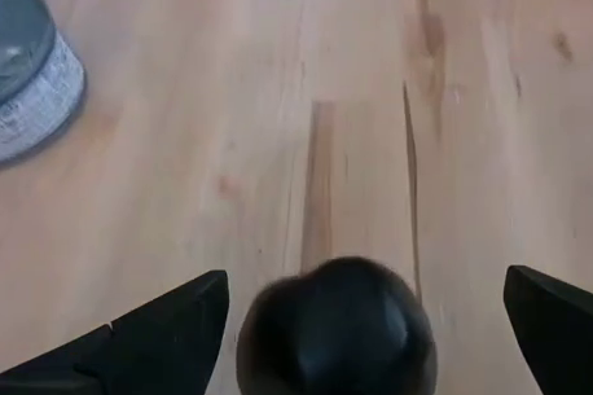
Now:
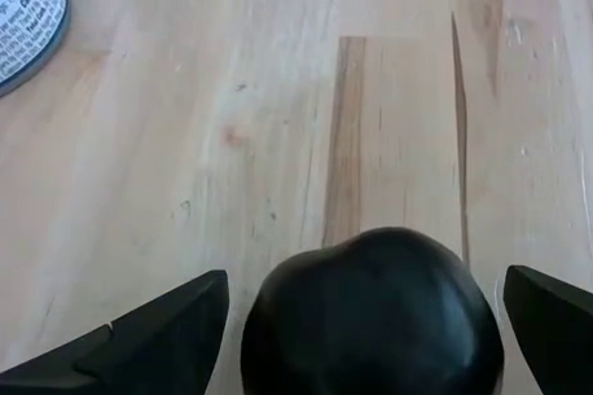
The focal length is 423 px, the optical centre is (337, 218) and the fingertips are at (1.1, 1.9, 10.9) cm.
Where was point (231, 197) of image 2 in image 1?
[225, 235]
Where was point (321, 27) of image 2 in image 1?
[297, 95]
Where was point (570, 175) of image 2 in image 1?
[499, 207]
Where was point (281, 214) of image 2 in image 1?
[266, 248]
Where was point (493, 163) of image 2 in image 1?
[438, 200]
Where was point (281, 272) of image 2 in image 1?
[265, 293]
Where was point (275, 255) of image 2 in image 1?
[262, 280]
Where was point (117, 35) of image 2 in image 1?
[124, 106]
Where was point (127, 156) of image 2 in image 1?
[137, 204]
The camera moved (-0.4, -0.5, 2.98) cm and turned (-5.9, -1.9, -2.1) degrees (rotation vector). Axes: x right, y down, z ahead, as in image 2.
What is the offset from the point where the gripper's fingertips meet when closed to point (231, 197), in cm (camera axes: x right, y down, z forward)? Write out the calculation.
In image 1: (225, 235)
Lens distortion: small
Corrected for the turn = (225, 235) rotated by (5.9, 1.9, 2.1) degrees = (240, 188)
Shift in x = 240 - 231 = 9 px, too small to triangulate
Depth by eye: about 13.7 cm
Right of the camera = (x - centre x) * depth / focal length = (231 - 337) * 13.7 / 423 = -3.4 cm
Down from the camera = (y - centre y) * depth / focal length = (197 - 218) * 13.7 / 423 = -0.7 cm
Offset = (right, down, depth) - fingertips = (-3.4, -0.7, 13.7) - (1.1, 1.9, 10.9) = (-4.5, -2.6, 2.8) cm
If I closed now, would that point be between the fingertips? no
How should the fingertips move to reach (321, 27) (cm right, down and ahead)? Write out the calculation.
In image 1: (297, 95)
Lens distortion: small
Corrected for the turn = (297, 95) rotated by (5.9, 1.9, 2.1) degrees = (315, 45)
Shift in y = 45 - 27 = 18 px
Pixels from centre = 45 - 218 = -173 px
Depth = (focal length * move down - pixels from centre * move ahead) / shift = (423 * (-0.5) - (-173) * 2.98) / 18 = (-211.5 - (-515.54)) / 18 = 304.04 / 18 = 16.9 cm
Right of the camera = (x - centre x) * depth / focal length = (321 - 337) * 16.9 / 423 = -0.6 cm
Down from the camera = (y - centre y) * depth / focal length = (27 - 218) * 16.9 / 423 = -7.6 cm
Offset = (right, down, depth) - fingertips = (-0.6, -7.6, 16.9) - (1.1, 1.9, 10.9) = (-1.7, -9.5, 6.0) cm
If I closed now, would that point be between the fingertips? no
